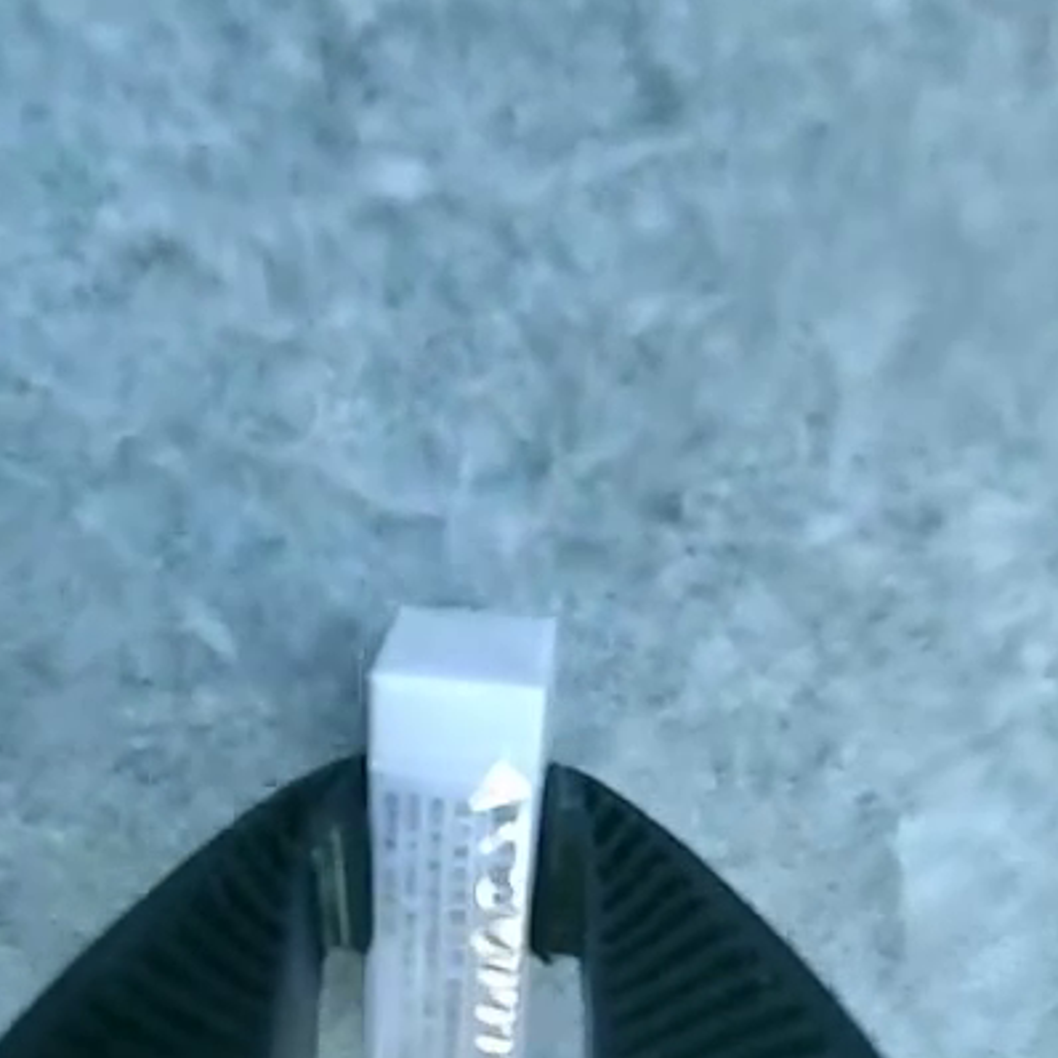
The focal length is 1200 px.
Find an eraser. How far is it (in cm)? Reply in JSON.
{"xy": [450, 960], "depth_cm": 12.1}
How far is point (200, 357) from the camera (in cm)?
11.6
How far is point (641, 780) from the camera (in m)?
0.13
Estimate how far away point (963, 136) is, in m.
0.11
